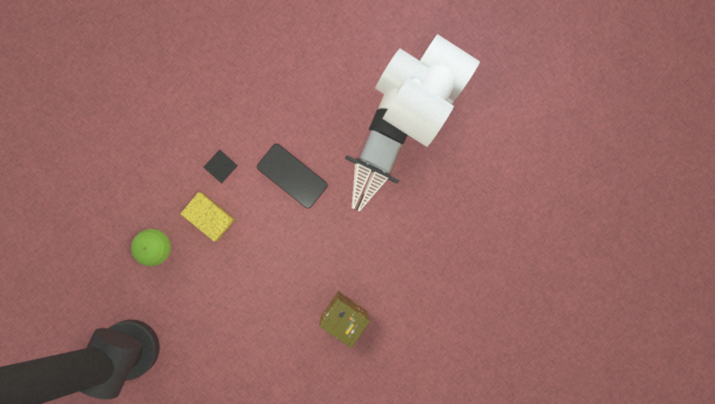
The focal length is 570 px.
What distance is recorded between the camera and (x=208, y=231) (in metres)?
1.191

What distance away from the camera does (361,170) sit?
100.9 cm

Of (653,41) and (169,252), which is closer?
(169,252)

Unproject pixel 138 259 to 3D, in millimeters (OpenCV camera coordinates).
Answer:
(-449, 118, 1163)

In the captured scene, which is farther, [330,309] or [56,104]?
[56,104]

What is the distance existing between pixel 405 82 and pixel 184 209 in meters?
0.546

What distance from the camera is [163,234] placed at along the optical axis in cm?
118.4

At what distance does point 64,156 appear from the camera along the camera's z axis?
1225 millimetres

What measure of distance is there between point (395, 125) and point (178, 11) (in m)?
0.594

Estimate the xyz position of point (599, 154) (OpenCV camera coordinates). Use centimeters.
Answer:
(53.7, -10.6, 126.0)

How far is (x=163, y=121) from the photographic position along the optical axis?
1.234 meters

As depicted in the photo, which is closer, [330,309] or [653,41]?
[330,309]

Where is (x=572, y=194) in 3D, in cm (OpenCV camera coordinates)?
(47.7, -1.8, 125.6)

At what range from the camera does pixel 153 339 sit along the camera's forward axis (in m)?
1.189

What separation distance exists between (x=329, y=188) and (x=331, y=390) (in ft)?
1.447

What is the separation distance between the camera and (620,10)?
4.168 feet

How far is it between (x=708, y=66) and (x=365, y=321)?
3.137ft

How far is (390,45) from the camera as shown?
125.3 centimetres

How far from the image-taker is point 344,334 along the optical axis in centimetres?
111.3

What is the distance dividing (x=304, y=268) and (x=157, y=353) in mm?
357

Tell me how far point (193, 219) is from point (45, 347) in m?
0.424
